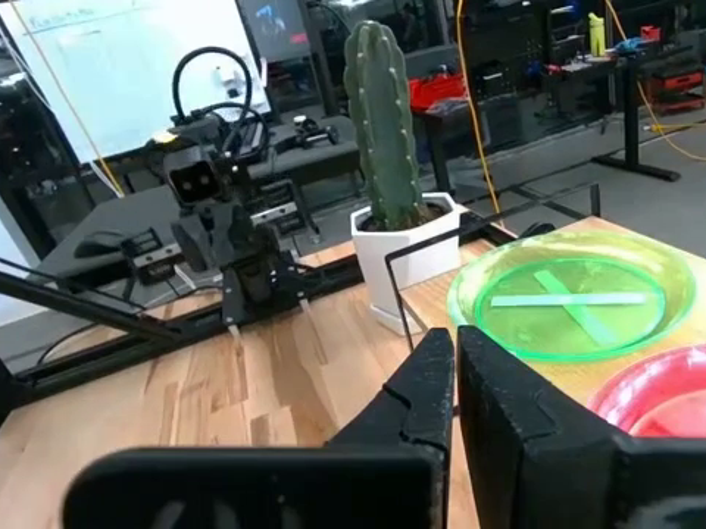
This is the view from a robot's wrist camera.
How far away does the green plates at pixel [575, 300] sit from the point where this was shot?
~310 millimeters

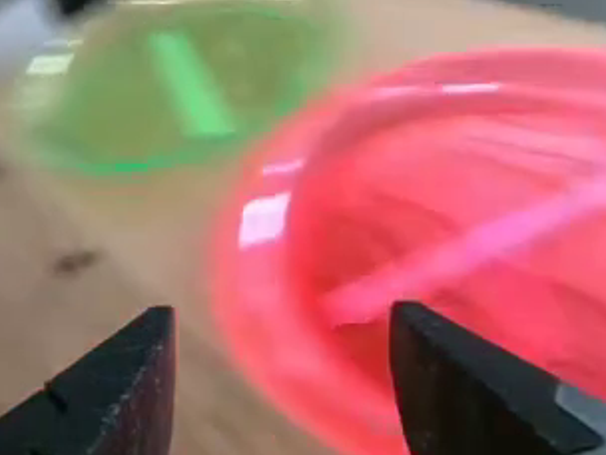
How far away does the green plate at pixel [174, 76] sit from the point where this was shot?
~301 millimeters

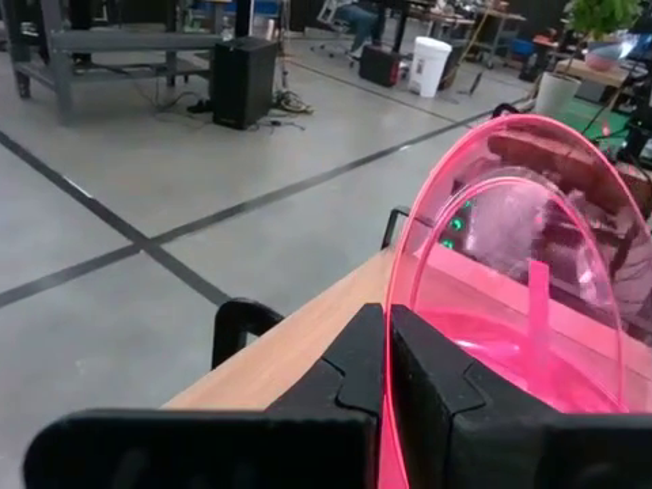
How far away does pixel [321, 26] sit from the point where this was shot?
~5569 millimeters

